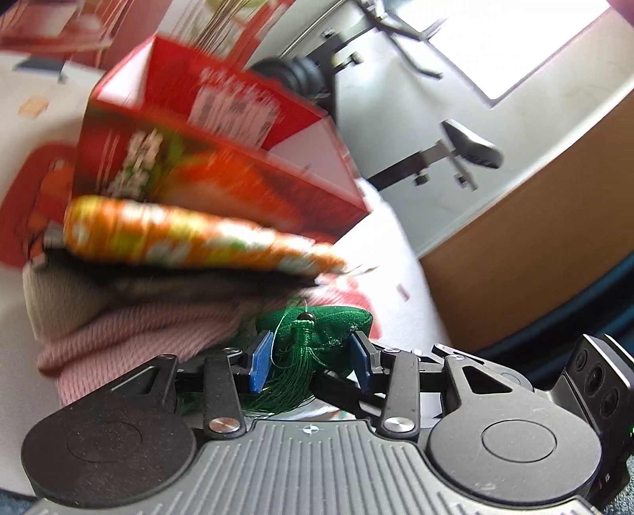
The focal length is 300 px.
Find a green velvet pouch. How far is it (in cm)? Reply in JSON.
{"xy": [337, 331], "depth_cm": 15.2}
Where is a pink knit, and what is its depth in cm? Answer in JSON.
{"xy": [131, 333], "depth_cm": 14.5}
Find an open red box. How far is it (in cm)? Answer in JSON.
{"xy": [222, 119], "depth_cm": 40.3}
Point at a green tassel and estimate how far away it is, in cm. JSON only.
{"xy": [295, 349], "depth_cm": 14.2}
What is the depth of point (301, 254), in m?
0.197
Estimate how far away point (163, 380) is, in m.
0.076
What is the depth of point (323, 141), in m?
0.421
